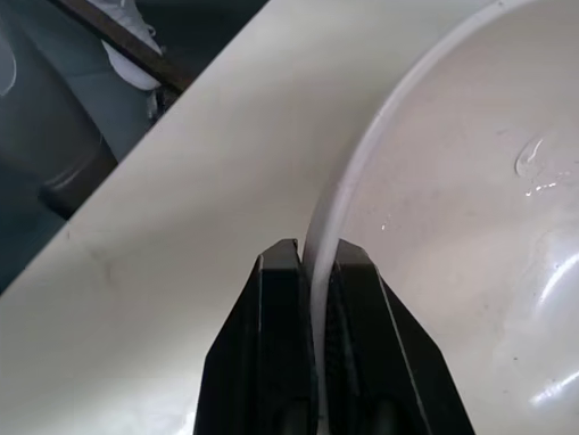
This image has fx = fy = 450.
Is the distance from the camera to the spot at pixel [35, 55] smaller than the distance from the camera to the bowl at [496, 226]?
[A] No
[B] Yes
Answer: A
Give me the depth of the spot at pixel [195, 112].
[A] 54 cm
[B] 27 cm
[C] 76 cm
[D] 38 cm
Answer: B
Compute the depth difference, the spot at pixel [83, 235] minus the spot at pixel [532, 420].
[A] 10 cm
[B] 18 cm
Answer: A
